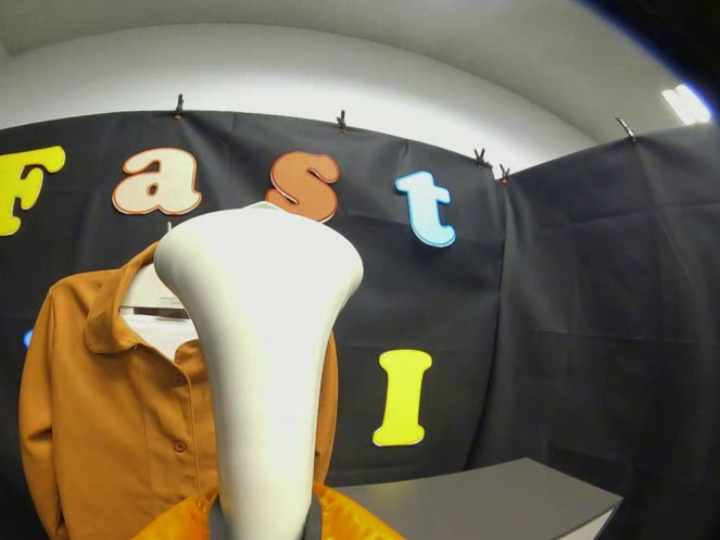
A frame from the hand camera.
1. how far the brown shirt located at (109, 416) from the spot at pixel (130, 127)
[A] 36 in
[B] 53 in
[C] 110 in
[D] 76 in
A
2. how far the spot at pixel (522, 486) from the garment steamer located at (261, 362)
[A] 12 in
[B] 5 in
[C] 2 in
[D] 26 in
D
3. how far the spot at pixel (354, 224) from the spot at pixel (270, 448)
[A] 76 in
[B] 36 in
B
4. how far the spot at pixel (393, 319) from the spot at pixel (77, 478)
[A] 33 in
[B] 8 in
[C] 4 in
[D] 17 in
A
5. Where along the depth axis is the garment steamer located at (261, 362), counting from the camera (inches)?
4 in.
